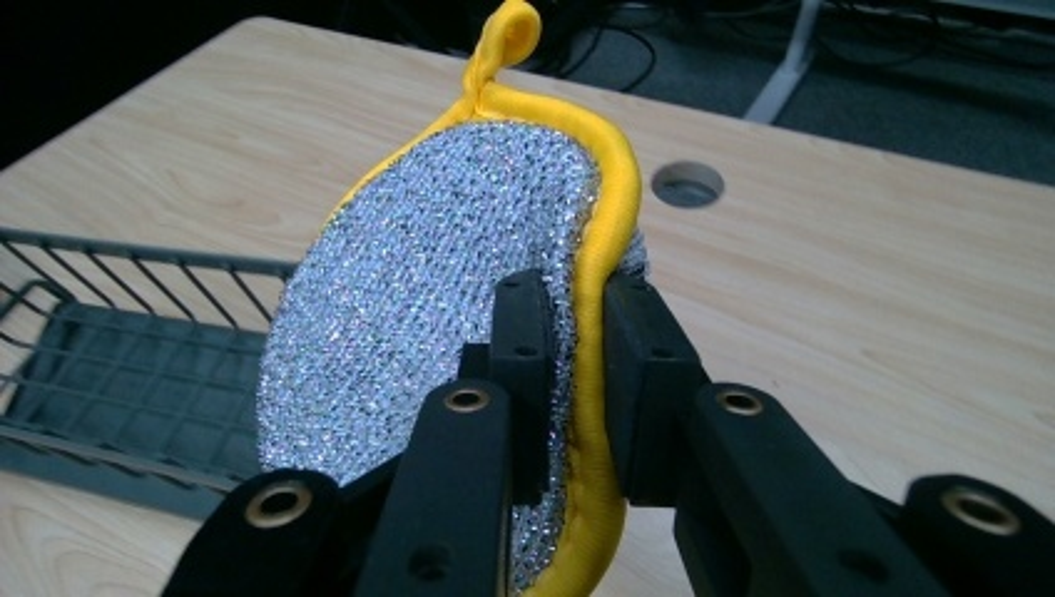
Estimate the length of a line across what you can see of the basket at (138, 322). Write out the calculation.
Real size ≈ 12.5 cm
Opposite edges: (118, 495), (147, 248)
Size in the image = √((147 − 118)² + (495 − 248)²) = 249 px
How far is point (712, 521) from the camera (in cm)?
6.7
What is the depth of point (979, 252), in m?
0.316
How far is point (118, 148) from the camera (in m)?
0.483
